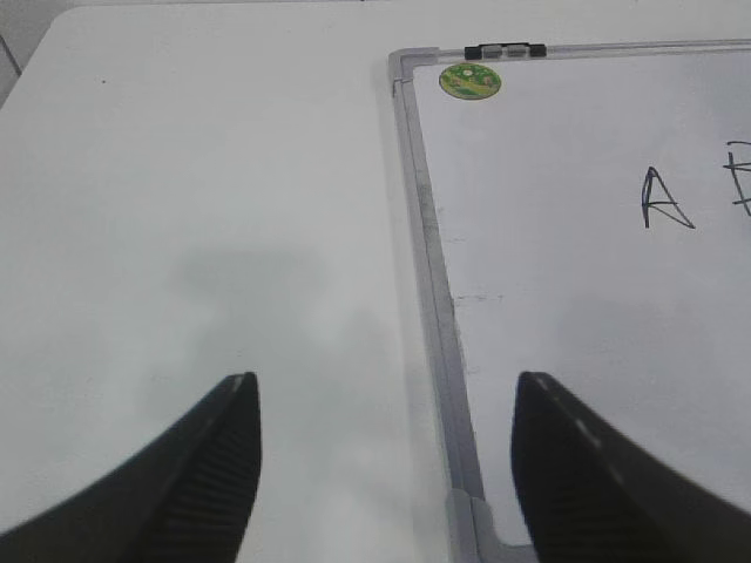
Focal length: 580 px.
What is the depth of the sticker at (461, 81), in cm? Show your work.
Physical size ≈ 5.2 cm
Edge pixels: (440, 81), (500, 81)
Size in the image = 500 - 440 = 60 px
Distance from the camera = focal length * physical size / size in the image = 580 * 5.2 / 60 = 50.3 cm
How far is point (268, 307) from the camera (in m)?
0.36
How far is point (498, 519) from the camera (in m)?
0.28
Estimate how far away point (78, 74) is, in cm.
52.2
